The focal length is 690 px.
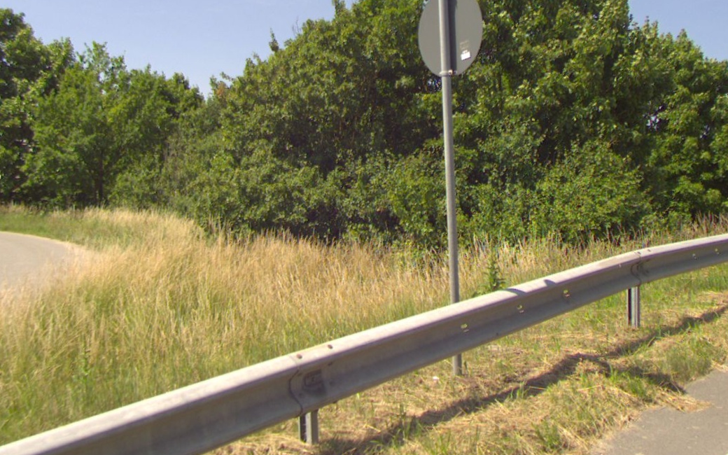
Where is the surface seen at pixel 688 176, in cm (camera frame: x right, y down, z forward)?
(1265, -198, 2854)

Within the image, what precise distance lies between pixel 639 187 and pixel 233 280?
1270 cm

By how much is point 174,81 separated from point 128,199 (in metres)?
24.2

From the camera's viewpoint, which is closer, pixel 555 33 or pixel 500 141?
pixel 500 141

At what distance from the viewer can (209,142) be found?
84.6 feet

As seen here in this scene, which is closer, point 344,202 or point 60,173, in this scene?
point 344,202

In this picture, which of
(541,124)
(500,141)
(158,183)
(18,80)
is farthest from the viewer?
(18,80)

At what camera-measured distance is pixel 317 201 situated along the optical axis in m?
16.2

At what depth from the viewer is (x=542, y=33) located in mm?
18285

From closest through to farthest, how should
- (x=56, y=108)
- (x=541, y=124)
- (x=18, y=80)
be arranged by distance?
(x=541, y=124) → (x=56, y=108) → (x=18, y=80)

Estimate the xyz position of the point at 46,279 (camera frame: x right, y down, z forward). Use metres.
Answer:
(-4.24, 0.68, 9.02)

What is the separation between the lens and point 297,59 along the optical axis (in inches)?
721

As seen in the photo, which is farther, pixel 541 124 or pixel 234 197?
pixel 541 124

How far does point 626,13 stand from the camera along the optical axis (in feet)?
58.5

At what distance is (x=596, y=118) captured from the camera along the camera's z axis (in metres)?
18.8

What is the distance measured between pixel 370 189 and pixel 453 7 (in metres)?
11.7

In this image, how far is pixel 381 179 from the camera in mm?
16614

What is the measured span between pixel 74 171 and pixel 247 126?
1539 centimetres

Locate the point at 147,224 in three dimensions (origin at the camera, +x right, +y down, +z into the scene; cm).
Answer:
(-666, -9, 2091)

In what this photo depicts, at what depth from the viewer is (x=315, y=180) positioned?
17091mm

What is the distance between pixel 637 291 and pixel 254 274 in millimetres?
5101

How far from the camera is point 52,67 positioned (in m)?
36.6

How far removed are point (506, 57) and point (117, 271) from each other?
11.7 meters
